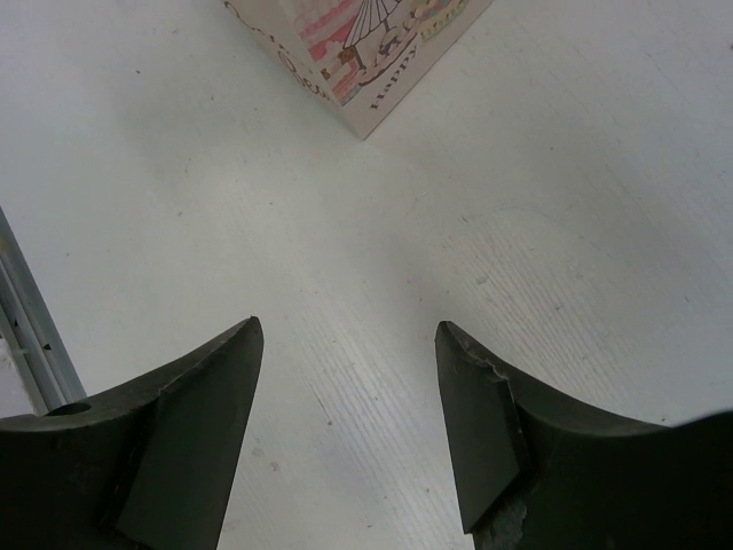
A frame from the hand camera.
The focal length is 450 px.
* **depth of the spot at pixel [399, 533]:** 273 mm.
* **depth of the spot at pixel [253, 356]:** 141 mm.
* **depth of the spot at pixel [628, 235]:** 260 mm.
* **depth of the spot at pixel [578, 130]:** 271 mm.
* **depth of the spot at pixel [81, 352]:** 335 mm.
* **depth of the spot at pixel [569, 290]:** 264 mm.
